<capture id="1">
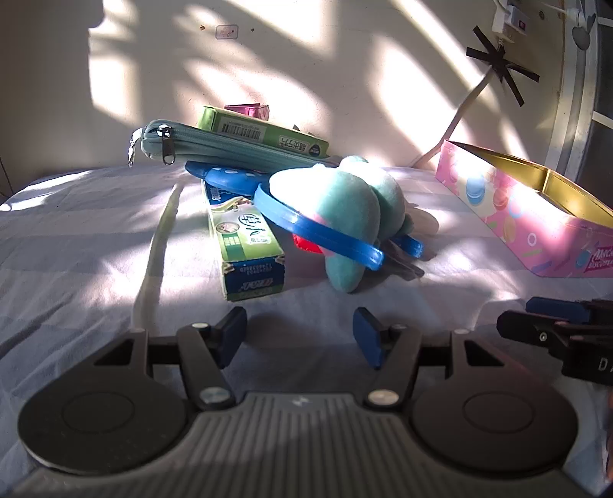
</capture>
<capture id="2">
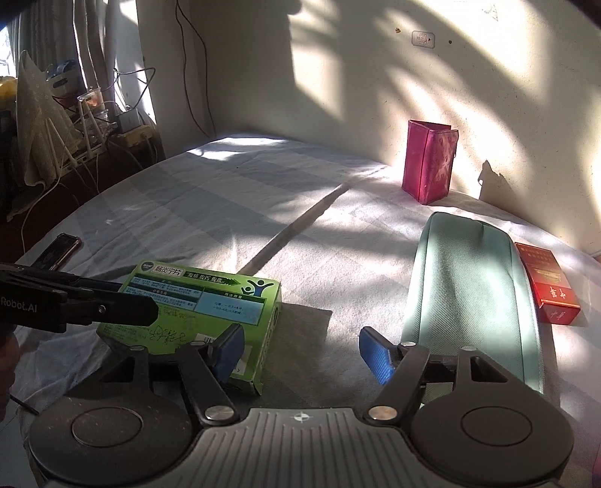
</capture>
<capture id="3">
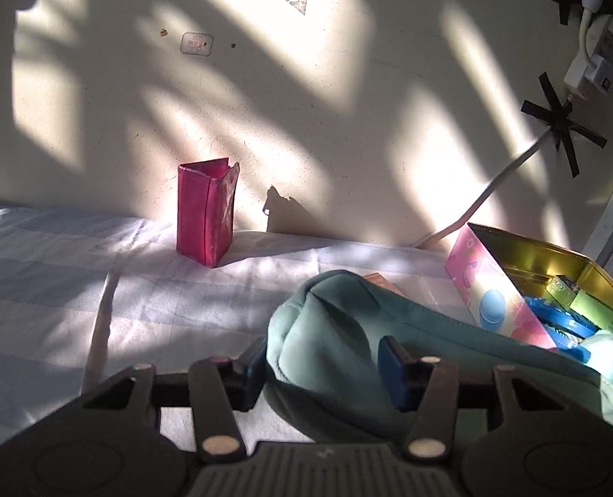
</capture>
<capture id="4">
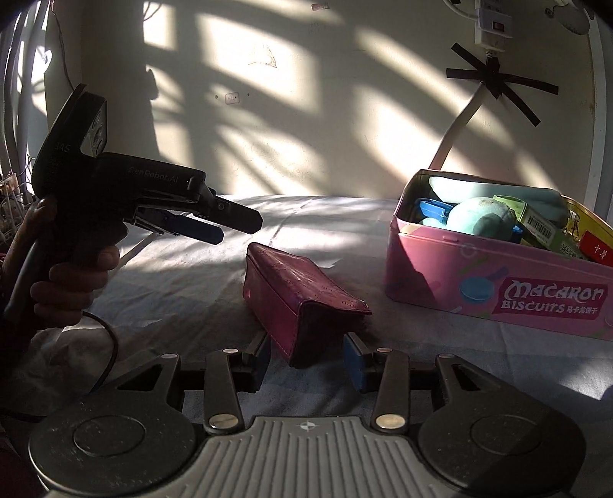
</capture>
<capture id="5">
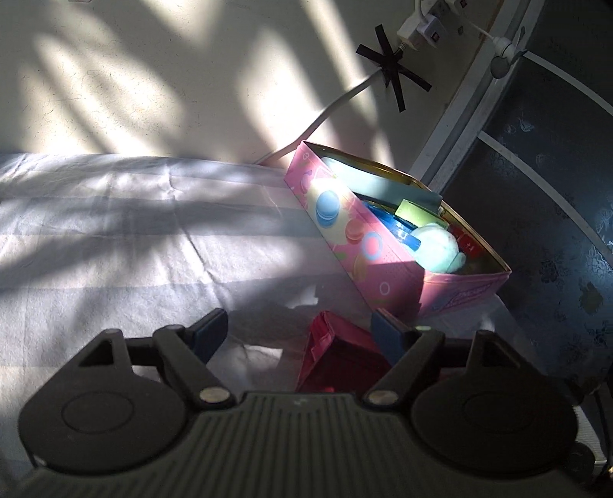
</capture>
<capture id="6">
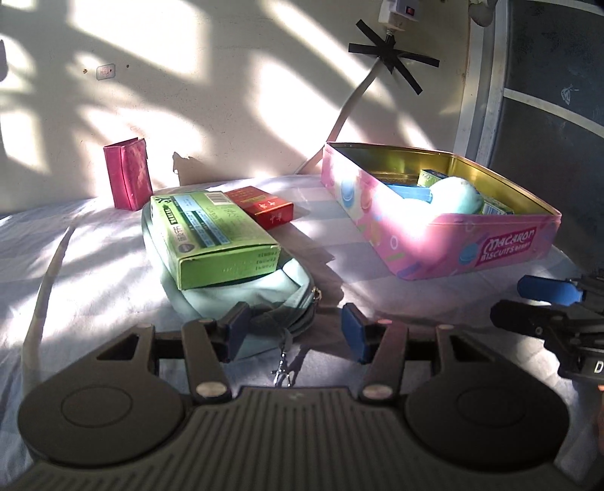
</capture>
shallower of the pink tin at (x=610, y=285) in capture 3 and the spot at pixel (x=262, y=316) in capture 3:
the spot at pixel (x=262, y=316) in capture 3
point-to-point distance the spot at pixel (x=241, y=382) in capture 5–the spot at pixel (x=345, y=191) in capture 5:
23.6 cm
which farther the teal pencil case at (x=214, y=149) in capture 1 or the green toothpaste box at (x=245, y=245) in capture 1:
the teal pencil case
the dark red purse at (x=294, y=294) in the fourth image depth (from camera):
15.0 cm
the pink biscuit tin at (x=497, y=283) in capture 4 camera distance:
18.4 cm
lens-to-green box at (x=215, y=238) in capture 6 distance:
19.4 cm
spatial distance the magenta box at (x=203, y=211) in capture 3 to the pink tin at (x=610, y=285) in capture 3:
61.9 cm
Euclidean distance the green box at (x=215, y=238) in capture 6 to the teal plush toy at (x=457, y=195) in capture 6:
22.8 cm
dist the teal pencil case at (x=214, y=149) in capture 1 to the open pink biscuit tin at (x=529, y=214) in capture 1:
30.8 cm
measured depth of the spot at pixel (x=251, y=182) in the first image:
21.3 cm
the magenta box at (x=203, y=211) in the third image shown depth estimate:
32.3 cm
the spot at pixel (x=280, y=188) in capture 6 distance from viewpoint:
44.8 cm
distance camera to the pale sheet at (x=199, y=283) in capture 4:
28.0 cm
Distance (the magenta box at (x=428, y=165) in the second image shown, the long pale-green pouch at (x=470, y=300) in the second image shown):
18.8 cm
